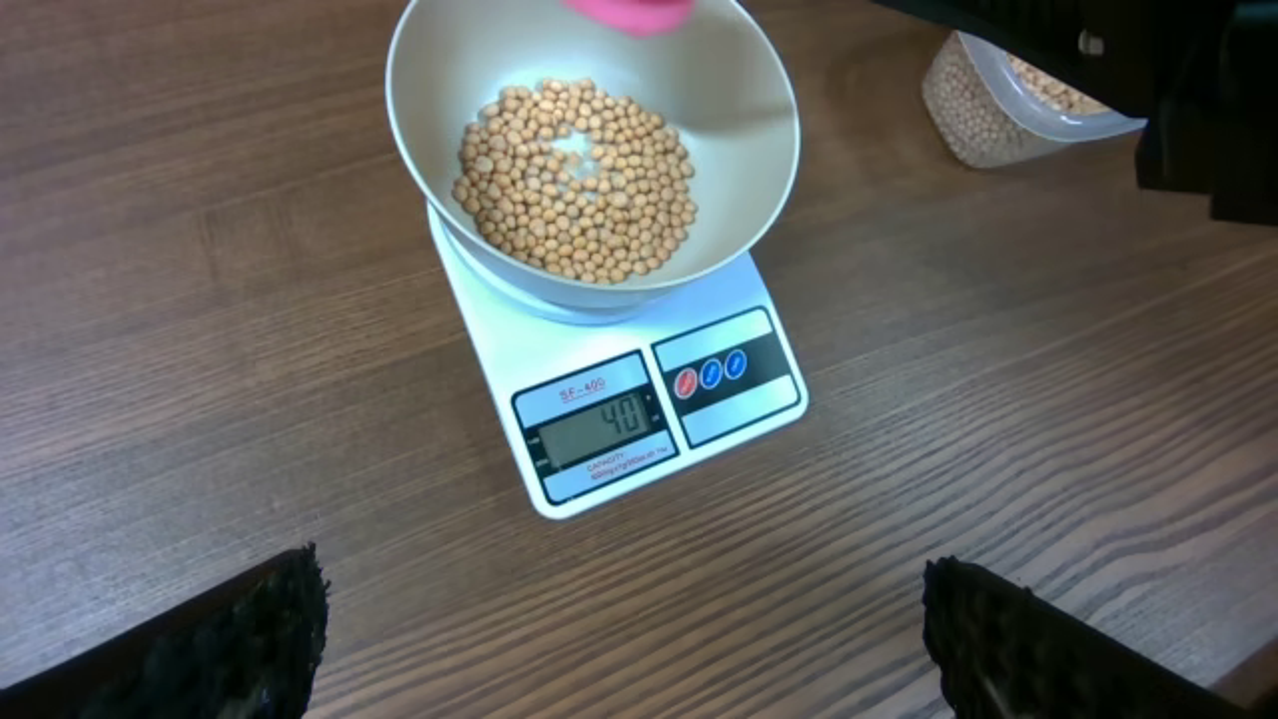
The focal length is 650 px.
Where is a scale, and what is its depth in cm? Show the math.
Pixel: (636, 388)
Endpoints: (484, 367), (752, 264)
Apparent size = √((752 − 484)² + (367 − 264)²) = 287 px
Actual size ≈ 14.8 cm
Depth = focal length × actual size / apparent size = 650 × 14.8 / 287 = 33.5 cm
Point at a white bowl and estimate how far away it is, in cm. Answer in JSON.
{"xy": [472, 46], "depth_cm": 28.6}
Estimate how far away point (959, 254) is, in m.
0.407
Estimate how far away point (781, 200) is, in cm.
26.2
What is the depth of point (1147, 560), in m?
0.375
